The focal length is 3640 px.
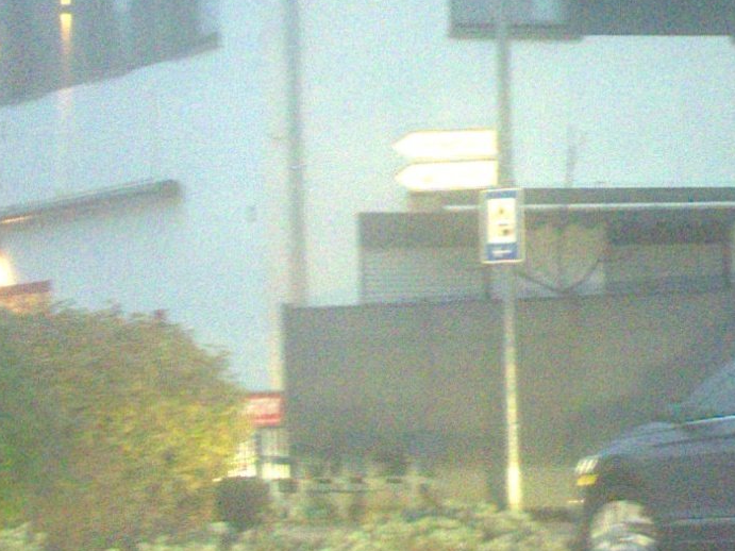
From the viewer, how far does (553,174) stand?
1243 inches

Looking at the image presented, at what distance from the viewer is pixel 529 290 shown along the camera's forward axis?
31.7m

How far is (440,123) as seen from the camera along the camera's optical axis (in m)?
32.1

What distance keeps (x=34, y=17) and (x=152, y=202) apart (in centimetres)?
478

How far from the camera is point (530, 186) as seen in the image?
104 ft

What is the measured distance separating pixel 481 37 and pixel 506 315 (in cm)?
401

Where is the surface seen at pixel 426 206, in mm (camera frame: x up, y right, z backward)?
(645, 561, -34709)

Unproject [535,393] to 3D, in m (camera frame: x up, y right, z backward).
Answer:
(-1.02, 1.47, -31.85)

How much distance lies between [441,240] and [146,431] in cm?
1440

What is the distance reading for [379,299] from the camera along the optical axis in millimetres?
34489

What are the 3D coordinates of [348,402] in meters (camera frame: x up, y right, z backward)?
(-1.17, -0.18, -33.84)

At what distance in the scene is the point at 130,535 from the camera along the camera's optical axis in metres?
14.3

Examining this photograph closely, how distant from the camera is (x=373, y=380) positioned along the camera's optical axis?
33.5 metres

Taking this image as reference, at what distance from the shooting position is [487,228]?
31.9 metres

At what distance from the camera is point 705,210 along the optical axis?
34.9 m
